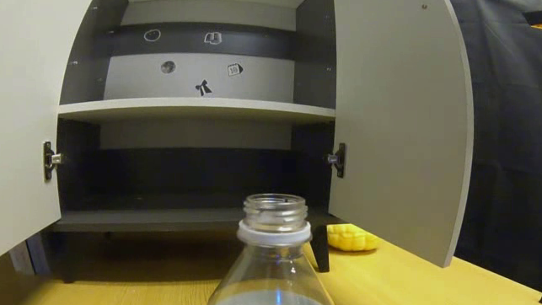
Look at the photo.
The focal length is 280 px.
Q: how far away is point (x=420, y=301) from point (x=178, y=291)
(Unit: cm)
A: It comes to 41.1 centimeters.
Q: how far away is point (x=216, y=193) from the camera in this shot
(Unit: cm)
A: 60.3 centimeters from the camera.
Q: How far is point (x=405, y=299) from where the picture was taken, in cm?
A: Close to 34.5 centimeters.
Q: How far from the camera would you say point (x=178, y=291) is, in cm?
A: Roughly 35.8 centimeters.
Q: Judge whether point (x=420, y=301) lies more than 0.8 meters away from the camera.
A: no
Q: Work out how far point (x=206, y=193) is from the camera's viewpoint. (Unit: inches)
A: I'd say 23.5 inches.
